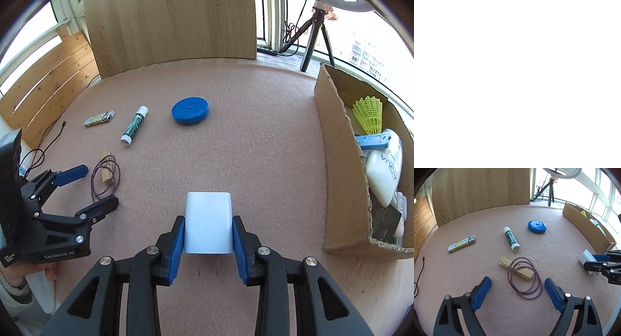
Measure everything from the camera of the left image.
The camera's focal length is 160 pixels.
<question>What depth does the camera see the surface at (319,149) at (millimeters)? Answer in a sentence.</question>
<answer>I'd estimate 154 mm.</answer>
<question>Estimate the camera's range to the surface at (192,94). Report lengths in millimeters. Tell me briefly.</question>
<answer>232 mm.</answer>
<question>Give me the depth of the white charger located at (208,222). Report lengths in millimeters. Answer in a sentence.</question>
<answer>I'd say 107 mm.</answer>
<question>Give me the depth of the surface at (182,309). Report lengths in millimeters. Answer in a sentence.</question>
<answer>That's 101 mm.</answer>
